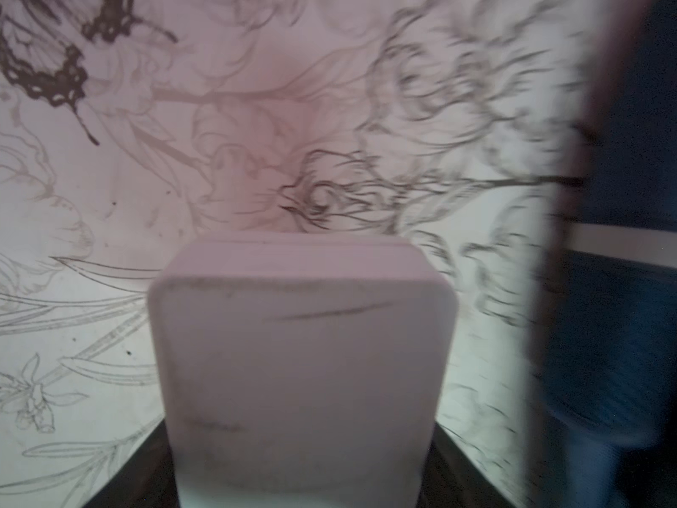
From the camera's point of view, how much farther is the spot at x=540, y=430 than the spot at x=4, y=177 in mm?
=> 94 millimetres.
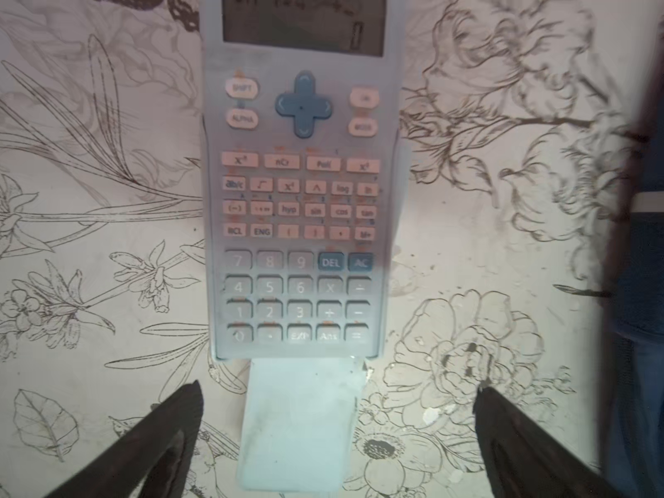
From the camera's point of view, how much farther is the spot at x=404, y=433 than the spot at x=155, y=253 in mm?
=> 43 millimetres.
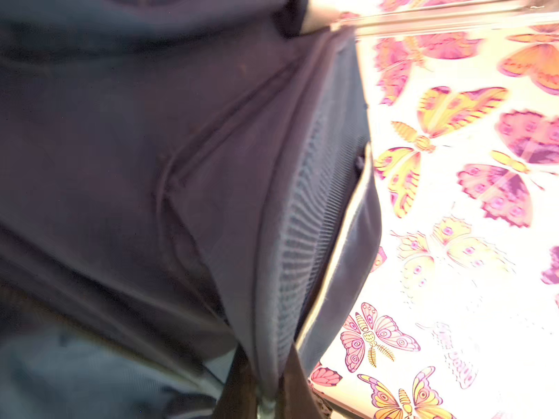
From the camera's point of view, how much farther is the spot at x=402, y=348 than the spot at x=421, y=27 in mm?
=> 100 millimetres.
